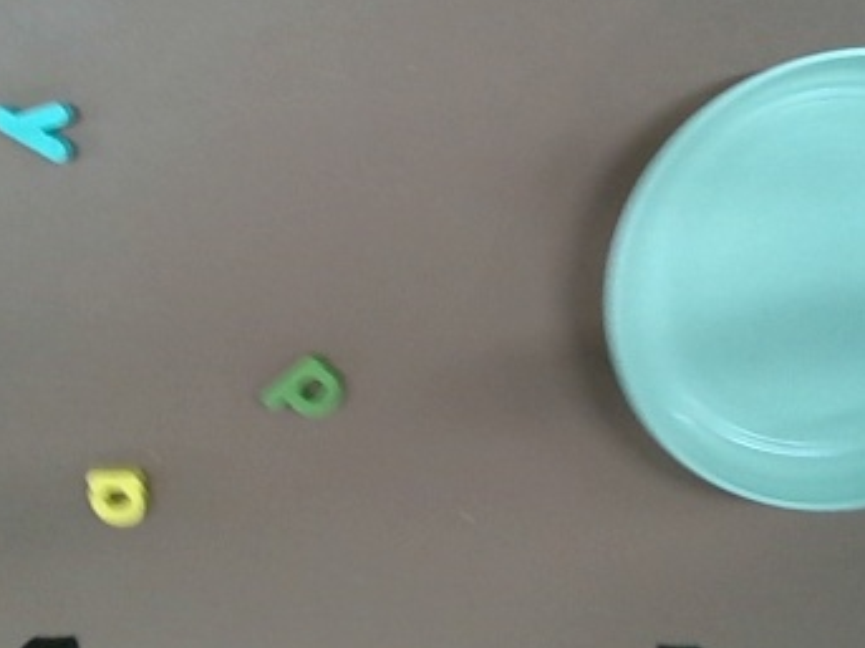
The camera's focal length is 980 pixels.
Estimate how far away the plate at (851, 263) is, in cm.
42.2
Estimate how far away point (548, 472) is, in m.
0.452
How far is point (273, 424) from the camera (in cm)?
44.7
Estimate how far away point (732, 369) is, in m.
0.431
